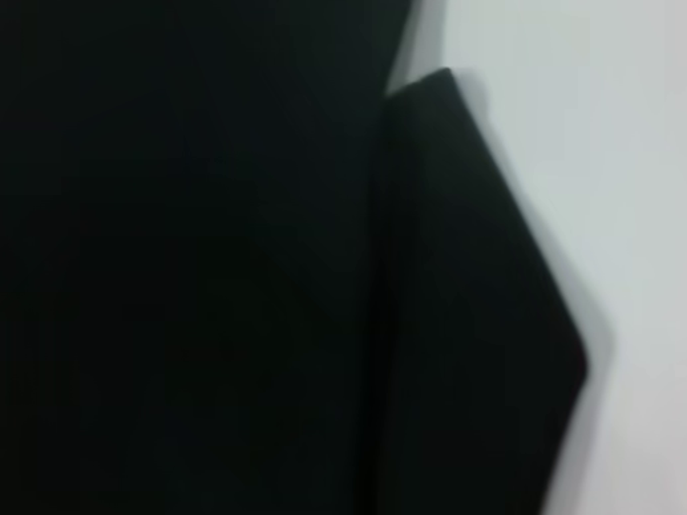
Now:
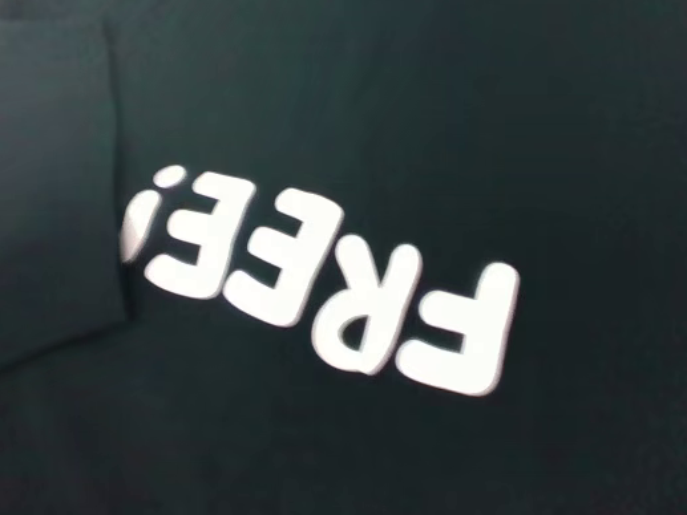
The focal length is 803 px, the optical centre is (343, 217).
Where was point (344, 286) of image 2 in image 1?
out of view
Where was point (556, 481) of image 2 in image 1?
[34, 469]
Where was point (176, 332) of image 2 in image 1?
out of view
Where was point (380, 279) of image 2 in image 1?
out of view
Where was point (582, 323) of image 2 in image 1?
[33, 320]
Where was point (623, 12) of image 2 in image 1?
[24, 32]
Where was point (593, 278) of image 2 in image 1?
[35, 276]
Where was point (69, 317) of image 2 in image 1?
out of view
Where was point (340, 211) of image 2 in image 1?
out of view
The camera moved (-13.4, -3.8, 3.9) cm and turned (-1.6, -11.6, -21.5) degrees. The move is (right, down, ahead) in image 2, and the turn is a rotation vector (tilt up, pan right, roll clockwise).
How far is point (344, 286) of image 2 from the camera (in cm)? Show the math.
In image 1: out of view, so can't triangulate
Depth ~ 30.4 cm
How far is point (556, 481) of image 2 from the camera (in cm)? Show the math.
In image 1: (34, 469)
Lens distortion: small
With the camera's turn undone = (34, 469) rotated by (1.6, 11.6, 21.5) degrees = (147, 338)
Disparity in x = 147 - 556 = -409 px
Pixels from centre = 147 - 343 = -196 px
Depth = (focal length * move right - pixels from centre * move ahead) / disparity = (803 * (-13.4) - (-196) * 3.9) / (-409) = (-10760.2 - (-764.4)) / (-409) = -9995.8 / (-409) = 24.4 cm
